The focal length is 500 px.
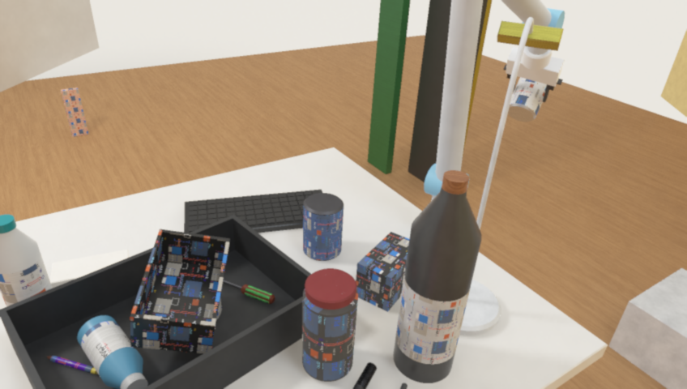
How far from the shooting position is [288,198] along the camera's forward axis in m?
1.089

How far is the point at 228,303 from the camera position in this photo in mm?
818

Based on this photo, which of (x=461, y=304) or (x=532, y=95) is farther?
(x=532, y=95)

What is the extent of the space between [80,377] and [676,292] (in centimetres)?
206.7

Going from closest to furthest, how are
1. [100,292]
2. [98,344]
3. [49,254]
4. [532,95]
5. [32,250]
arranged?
[98,344] < [32,250] < [100,292] < [49,254] < [532,95]

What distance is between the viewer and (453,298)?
62.5cm

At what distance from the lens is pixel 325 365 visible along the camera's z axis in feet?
2.213

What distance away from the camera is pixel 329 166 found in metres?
1.261

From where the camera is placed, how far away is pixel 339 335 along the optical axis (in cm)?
64.8

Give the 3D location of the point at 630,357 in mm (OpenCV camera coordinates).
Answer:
(1112, 632, 1920)

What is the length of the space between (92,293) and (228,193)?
41.1 cm

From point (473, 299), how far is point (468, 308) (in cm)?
2.5

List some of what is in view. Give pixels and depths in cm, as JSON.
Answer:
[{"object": "pen", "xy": [72, 364], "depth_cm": 69.0}, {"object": "bin", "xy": [180, 292], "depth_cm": 75.5}, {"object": "bottle", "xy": [437, 283], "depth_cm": 61.1}, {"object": "box", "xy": [383, 271], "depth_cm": 79.8}]

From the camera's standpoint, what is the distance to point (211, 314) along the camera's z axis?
0.740m

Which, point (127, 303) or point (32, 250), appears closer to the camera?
point (32, 250)

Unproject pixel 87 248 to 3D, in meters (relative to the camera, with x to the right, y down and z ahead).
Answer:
(-0.481, 0.101, 0.930)

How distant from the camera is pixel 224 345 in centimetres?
64.9

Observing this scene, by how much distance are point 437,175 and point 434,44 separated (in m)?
1.983
